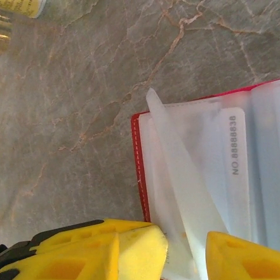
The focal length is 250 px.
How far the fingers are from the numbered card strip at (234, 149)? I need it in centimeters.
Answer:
4.7 cm
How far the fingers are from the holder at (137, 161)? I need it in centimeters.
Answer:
6.8 cm
